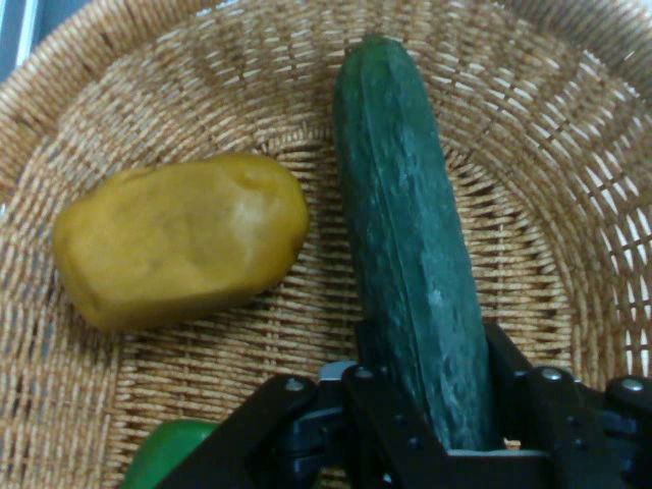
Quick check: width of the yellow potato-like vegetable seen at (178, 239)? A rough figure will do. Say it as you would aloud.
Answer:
five centimetres
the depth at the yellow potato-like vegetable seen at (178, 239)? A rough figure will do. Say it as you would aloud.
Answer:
twenty-one centimetres
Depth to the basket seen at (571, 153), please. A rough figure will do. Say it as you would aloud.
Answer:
twenty-two centimetres
